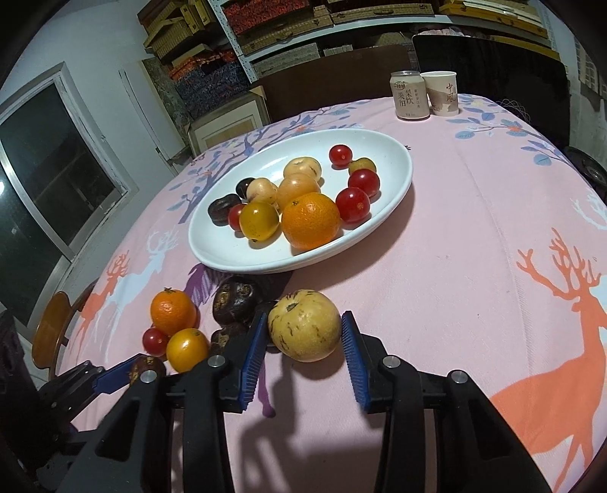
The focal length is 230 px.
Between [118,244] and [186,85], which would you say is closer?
[118,244]

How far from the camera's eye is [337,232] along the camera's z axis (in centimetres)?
19.4

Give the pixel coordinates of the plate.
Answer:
(228, 262)

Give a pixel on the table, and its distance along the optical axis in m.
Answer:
(474, 228), 0.157 m

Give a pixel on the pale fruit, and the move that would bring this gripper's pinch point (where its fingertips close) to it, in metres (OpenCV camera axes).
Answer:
(304,325), offset (-0.001, -0.005, -0.024)

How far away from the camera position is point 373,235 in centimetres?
19.4

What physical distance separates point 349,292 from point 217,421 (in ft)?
0.430

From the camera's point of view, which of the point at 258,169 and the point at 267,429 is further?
the point at 258,169

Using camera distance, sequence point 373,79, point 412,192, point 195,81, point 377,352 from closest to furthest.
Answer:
point 377,352 → point 412,192 → point 373,79 → point 195,81

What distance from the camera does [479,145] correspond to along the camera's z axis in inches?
8.81

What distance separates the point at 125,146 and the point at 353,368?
1.609 meters

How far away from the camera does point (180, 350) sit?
0.465 ft

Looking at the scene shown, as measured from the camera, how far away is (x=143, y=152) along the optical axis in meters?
1.109

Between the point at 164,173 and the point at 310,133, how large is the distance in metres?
1.416

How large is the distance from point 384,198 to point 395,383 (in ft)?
0.564

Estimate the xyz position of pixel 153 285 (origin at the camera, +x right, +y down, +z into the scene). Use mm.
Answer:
(-204, 36, 264)

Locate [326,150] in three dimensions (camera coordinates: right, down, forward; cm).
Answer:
(3.0, -15.3, 30.4)

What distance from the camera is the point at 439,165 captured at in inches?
8.87

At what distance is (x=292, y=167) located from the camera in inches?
9.63

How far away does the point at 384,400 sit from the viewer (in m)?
0.063
